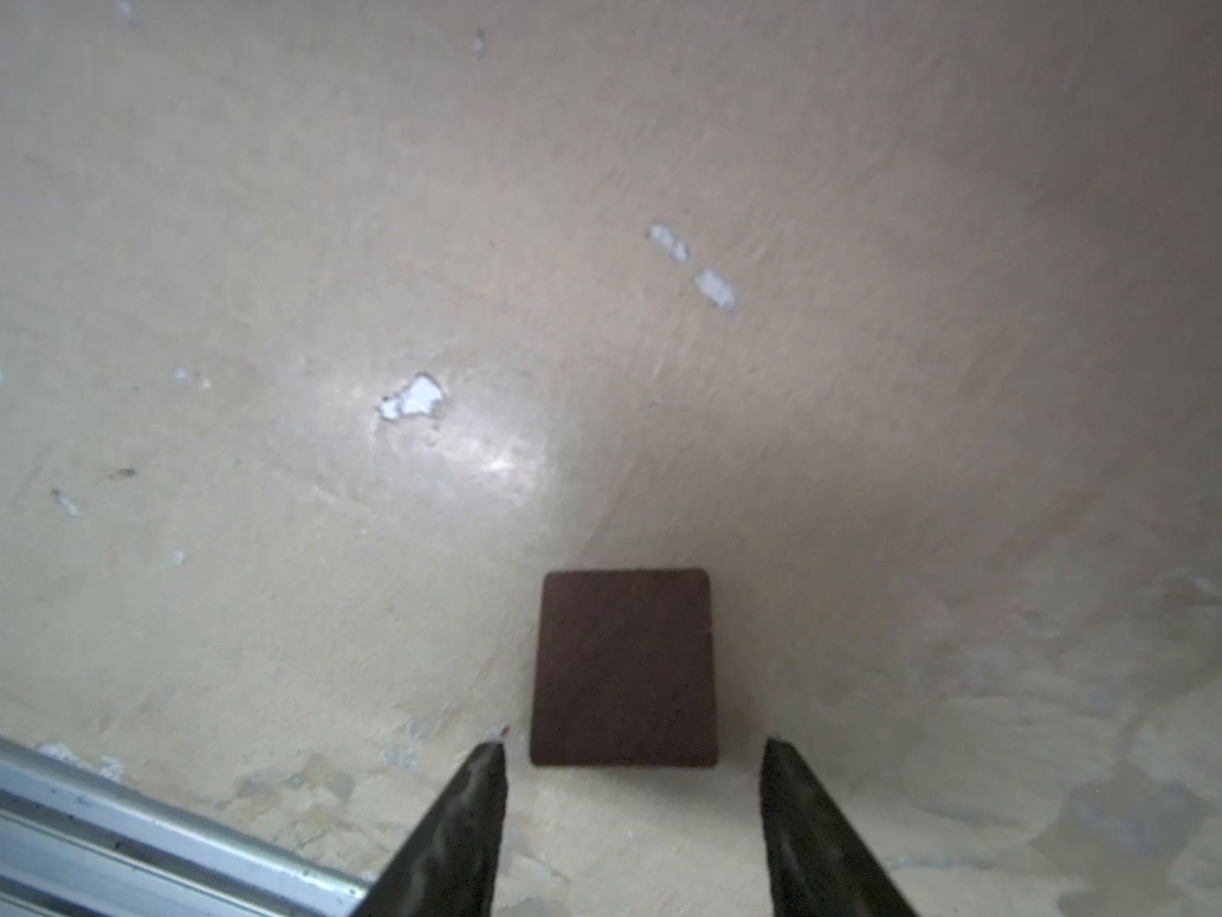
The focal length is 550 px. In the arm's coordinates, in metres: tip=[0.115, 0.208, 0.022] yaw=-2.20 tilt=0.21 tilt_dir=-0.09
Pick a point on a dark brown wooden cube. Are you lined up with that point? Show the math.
Dark brown wooden cube: pixel (625, 665)
Going straight down, the gripper lands at: (636, 728)
Gap right in the picture ≈ -0.001 m
Gap up in the picture ≈ 0.022 m
Picture right, in the arm's axes = (cos(yaw), sin(yaw)) = (cos(-2.20), sin(-2.20)) = (-0.589, -0.808)
Picture up, in the arm's axes = (-sin(yaw), cos(yaw)) = (0.808, -0.589)
Move = gap right × picture right + gap up × picture up = -0.001 × (-0.589, -0.808) + 0.022 × (0.808, -0.589) = (0.018, -0.012) m
New position = tip + move = (0.115, 0.208) + (0.018, -0.012) = (0.133, 0.196) m
Distance to move = √(0.018² + (-0.012)²) = 0.022 m
Lined up (within 0.02 m)? 0.022 ≥ 0.02, so no
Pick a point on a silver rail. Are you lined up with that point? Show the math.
Silver rail: pixel (79, 839)
Going straight down, the gripper lands at: (636, 728)
Gap right in the picture ≈ -0.140 m
Gap up in the picture ≈ -0.046 m
Picture right, in the arm's axes = (cos(yaw), sin(yaw)) = (cos(-2.20), sin(-2.20)) = (-0.589, -0.808)
Picture up, in the arm's axes = (-sin(yaw), cos(yaw)) = (0.808, -0.589)
Move = gap right × picture right + gap up × picture up = -0.140 × (-0.589, -0.808) + (-0.046) × (0.808, -0.589) = (0.045, 0.140) m
New position = tip + move = (0.115, 0.208) + (0.045, 0.140) = (0.160, 0.348) m
Distance to move = √(0.045² + 0.140²) = 0.147 m
Lined up (within 0.02 m)? 0.147 ≥ 0.02, so no
